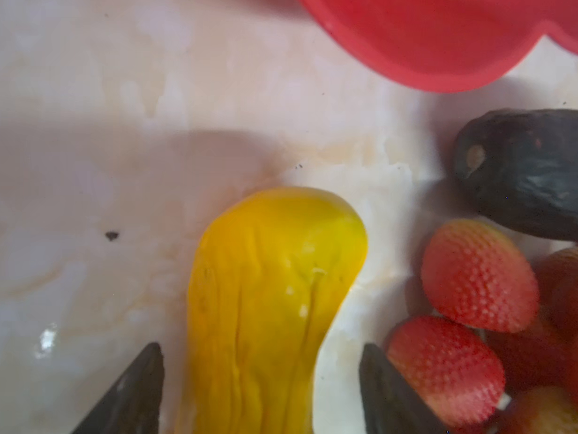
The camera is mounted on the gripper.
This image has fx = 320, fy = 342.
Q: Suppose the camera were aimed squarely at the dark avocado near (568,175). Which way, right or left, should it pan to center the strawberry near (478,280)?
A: left
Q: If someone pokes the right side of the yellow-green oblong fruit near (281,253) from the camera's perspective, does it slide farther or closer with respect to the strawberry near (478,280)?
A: farther
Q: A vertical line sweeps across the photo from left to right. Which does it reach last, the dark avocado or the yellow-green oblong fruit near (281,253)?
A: the dark avocado
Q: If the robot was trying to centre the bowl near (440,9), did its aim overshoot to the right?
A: no
